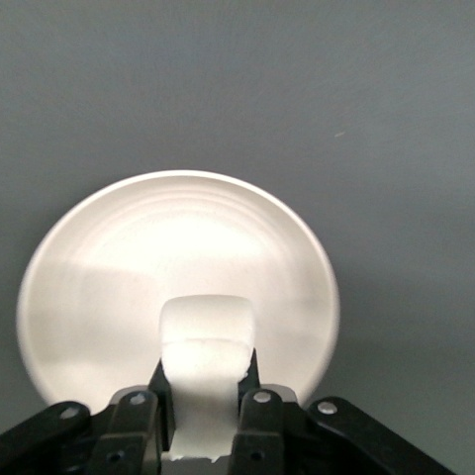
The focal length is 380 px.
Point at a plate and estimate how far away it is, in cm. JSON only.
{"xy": [159, 237], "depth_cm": 25.7}
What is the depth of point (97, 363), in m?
0.26
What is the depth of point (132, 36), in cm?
22.5
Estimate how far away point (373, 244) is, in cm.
28.1
